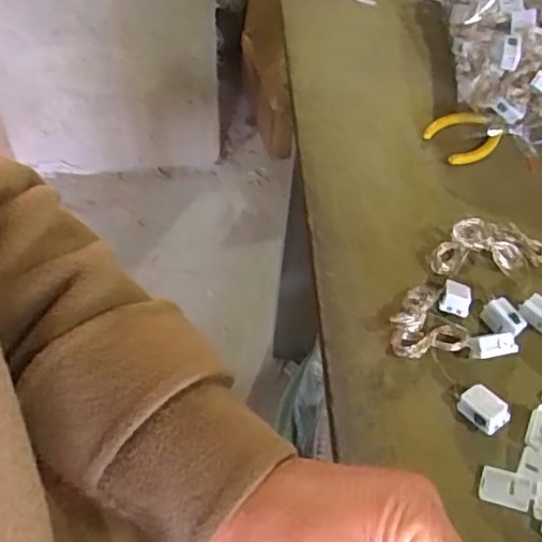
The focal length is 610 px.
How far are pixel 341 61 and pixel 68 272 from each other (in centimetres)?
38.2

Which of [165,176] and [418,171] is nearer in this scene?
[418,171]

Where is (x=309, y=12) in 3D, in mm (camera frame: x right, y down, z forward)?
(38, -257, 597)

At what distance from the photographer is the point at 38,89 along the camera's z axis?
117.0 centimetres

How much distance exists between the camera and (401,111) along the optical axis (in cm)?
53.0

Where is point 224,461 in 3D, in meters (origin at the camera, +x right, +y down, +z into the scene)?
(-0.017, 0.071, 0.233)

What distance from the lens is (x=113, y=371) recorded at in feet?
0.827

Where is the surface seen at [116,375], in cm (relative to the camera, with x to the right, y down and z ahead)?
(-6.2, 4.2, 25.1)

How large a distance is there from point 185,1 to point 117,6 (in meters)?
0.116

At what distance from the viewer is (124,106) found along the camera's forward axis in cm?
122.6

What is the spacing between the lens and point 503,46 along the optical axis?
0.478 meters

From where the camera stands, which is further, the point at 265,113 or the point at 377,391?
the point at 265,113

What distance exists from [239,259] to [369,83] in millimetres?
788

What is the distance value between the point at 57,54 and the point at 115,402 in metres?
1.015

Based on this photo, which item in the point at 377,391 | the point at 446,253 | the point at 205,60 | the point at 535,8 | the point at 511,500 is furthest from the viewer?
the point at 205,60

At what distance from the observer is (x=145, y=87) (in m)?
1.178

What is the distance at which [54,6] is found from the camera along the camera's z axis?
1.022 m

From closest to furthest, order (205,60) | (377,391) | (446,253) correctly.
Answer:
(377,391)
(446,253)
(205,60)

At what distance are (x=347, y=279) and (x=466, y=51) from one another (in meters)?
0.230

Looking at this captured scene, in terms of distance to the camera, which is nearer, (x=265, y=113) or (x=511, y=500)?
(x=511, y=500)

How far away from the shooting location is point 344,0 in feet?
2.012

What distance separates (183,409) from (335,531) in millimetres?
74

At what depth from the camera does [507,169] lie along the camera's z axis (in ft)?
1.610
